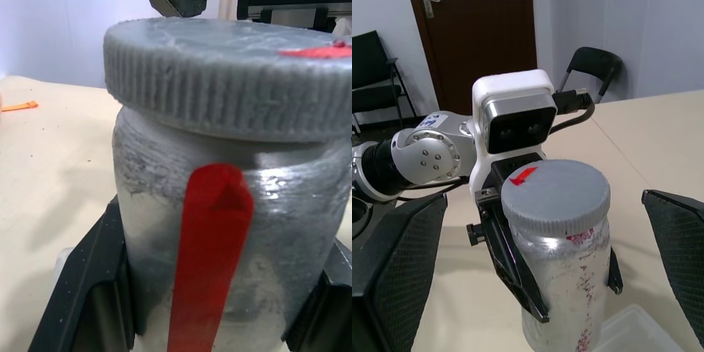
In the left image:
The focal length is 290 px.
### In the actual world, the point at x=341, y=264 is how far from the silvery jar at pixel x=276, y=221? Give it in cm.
2.4 centimeters

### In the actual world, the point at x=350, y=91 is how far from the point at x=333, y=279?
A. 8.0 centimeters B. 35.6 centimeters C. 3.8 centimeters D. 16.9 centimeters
C.

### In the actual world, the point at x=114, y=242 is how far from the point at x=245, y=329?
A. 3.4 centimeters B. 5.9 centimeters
A.

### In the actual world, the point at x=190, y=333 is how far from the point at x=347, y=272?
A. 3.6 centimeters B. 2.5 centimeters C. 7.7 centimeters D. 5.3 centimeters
A.

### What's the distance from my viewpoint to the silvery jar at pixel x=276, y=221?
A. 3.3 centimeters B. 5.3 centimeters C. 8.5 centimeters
B.

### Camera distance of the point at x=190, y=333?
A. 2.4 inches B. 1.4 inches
A.

